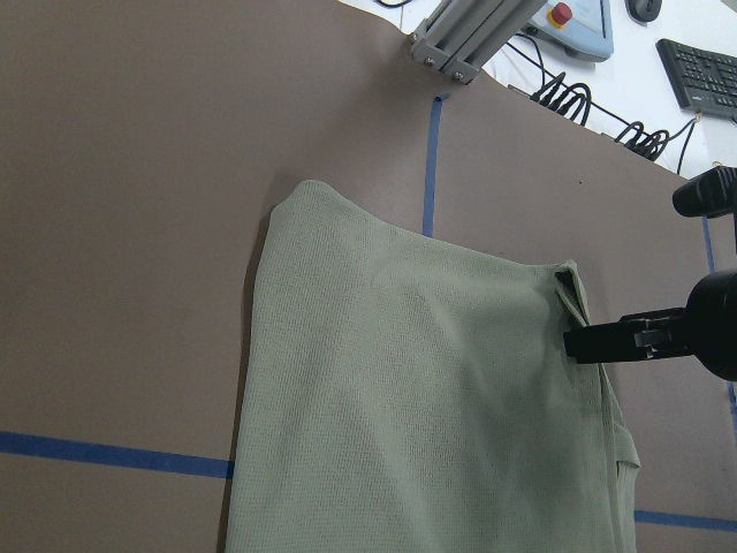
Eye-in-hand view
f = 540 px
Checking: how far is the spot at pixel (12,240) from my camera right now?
30.2 cm
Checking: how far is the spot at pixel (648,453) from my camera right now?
48.7 cm
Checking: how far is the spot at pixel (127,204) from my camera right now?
33.9 cm
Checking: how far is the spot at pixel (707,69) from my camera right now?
99.1 cm
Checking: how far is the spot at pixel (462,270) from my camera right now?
45.2 cm
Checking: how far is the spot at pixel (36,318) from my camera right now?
29.6 cm
